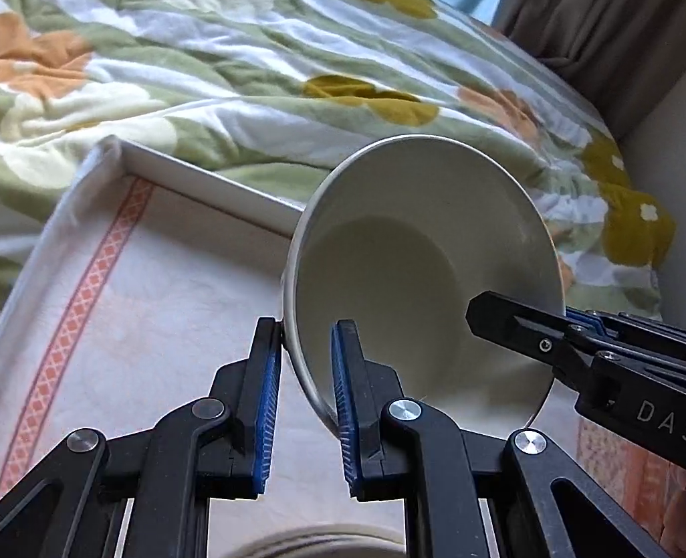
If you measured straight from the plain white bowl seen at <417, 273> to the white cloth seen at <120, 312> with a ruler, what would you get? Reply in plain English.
My estimate is 189 mm.
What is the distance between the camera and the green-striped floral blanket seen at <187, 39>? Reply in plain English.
Maybe 574 mm.
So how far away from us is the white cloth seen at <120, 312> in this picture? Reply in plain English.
Depth: 240 mm.
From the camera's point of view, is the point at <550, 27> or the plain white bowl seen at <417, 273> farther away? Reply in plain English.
Probably the point at <550, 27>.
